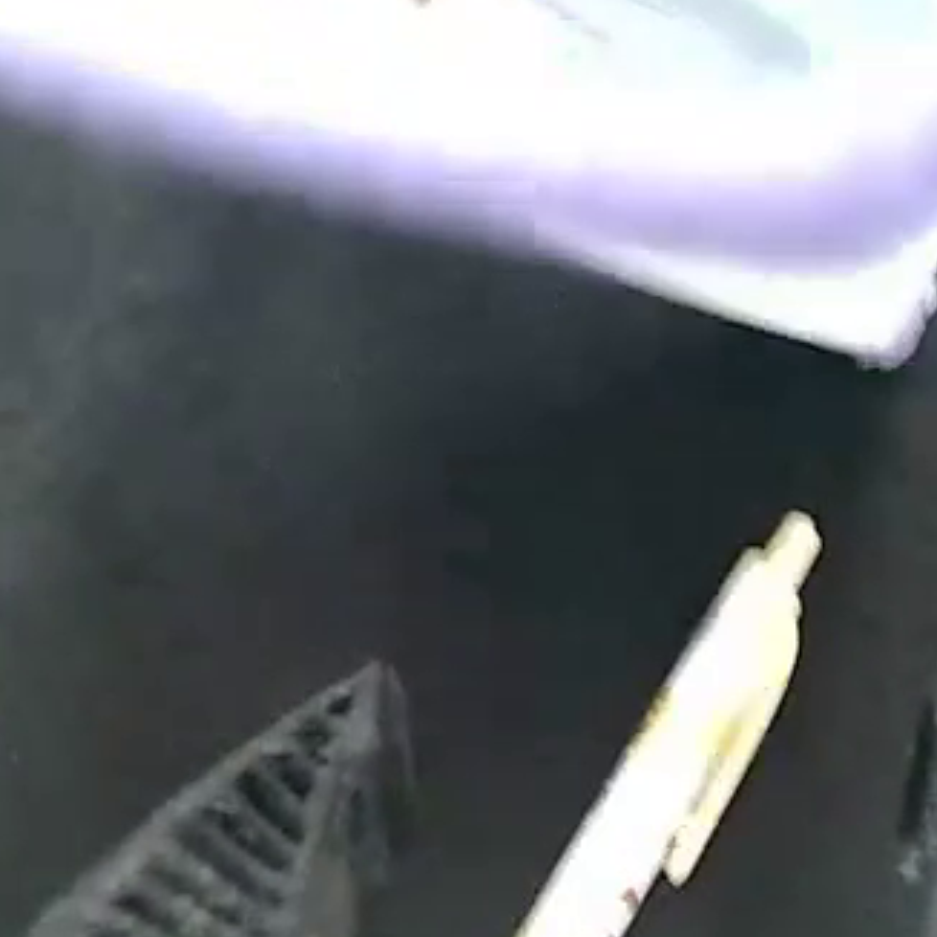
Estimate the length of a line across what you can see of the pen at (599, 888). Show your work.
True size ≈ 1.4 cm
Edge pixels: (556, 863), (637, 911)
Size in the image = √((637 − 556)² + (911 − 863)²) = 94 px
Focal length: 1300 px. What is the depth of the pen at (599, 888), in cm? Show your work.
Depth = focal length × true size ÷ size in the image = 1300 × 1.4 ÷ 94 = 19.4 cm
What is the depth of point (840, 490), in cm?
23.0
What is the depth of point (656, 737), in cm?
20.1
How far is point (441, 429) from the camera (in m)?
0.229
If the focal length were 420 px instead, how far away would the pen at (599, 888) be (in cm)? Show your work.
Depth = focal length × true size ÷ size in the image = 420 × 1.4 ÷ 94 = 6.3 cm
